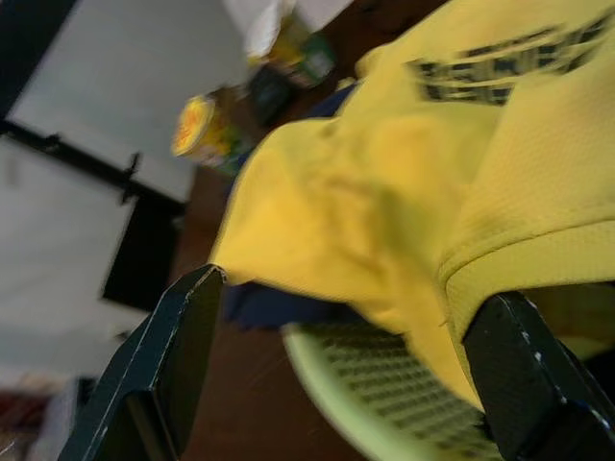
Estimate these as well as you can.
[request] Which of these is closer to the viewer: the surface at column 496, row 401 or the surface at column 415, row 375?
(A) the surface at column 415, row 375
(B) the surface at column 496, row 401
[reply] B
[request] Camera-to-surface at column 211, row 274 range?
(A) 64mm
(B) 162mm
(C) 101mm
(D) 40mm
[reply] C
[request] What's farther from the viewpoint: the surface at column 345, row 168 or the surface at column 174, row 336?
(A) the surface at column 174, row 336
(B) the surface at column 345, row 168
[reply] B
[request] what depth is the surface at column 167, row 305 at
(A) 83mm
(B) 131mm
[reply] A
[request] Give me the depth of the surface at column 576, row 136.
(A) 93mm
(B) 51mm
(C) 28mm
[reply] A
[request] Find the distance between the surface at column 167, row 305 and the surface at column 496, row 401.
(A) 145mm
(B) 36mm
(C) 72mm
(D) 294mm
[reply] C
